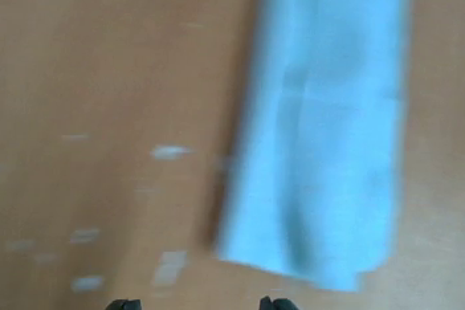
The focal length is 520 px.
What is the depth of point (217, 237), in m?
0.157
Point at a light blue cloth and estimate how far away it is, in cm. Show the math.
Location: (310, 213)
Edges: (254, 54), (402, 79)
Apparent span = √((402 − 254)² + (79 − 54)²) = 150 px
Physical span ≈ 5.0 cm
Distance = focal length × physical span / apparent span = 520 × 5.0 / 150 = 17.3 cm
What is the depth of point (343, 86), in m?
0.169
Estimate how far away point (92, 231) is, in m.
0.154
